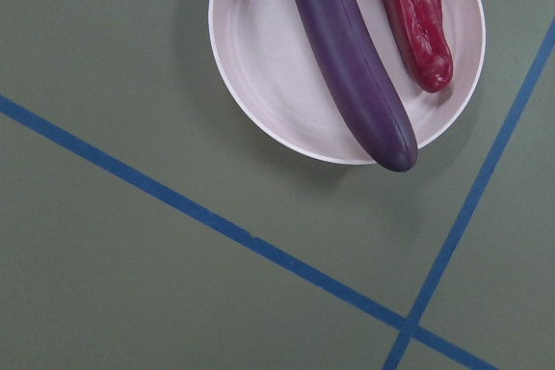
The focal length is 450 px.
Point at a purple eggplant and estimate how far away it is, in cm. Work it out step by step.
Pixel: (360, 86)
Opposite edges: (312, 49), (366, 27)
Size in the image = sqrt((366 - 312)^2 + (49 - 27)^2) = 58 px
Physical size ≈ 3.7 cm
Distance = focal length * physical size / size in the image = 450 * 3.7 / 58 = 28.7 cm
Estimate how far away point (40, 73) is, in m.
0.306
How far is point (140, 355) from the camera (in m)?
0.299
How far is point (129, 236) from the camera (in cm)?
30.5
